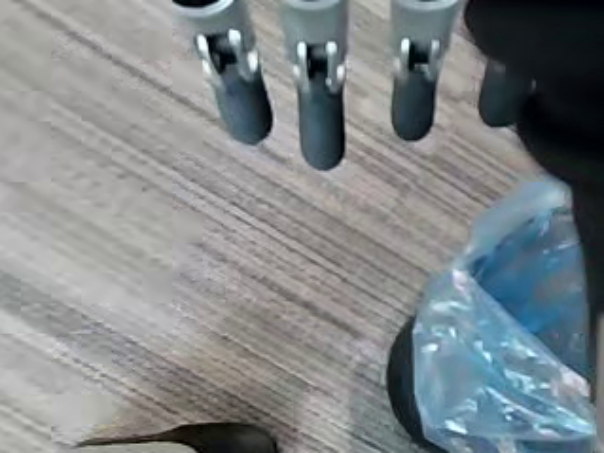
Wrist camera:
Query: From the camera's point of view, how much farther is the surface at (x=368, y=158) than the surface at (x=402, y=90)?
Result: The additional distance from the camera to the surface at (x=368, y=158), beyond the surface at (x=402, y=90), is 0.519 m.
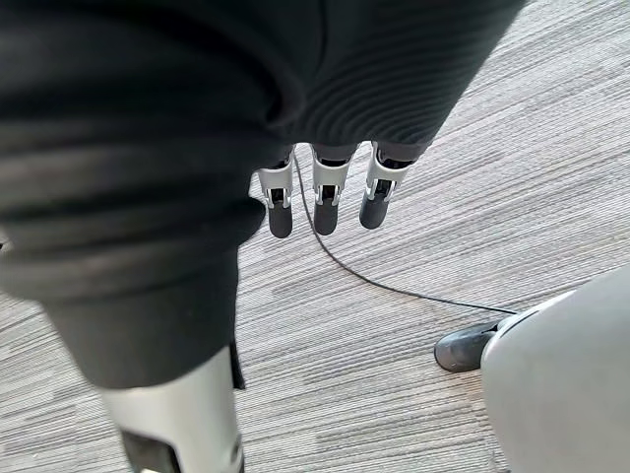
Query: From the camera's point of view, how much farther is the surface at (x=535, y=445) than the surface at (x=342, y=94)?
Result: The additional distance from the camera to the surface at (x=535, y=445), beyond the surface at (x=342, y=94), is 0.092 m.
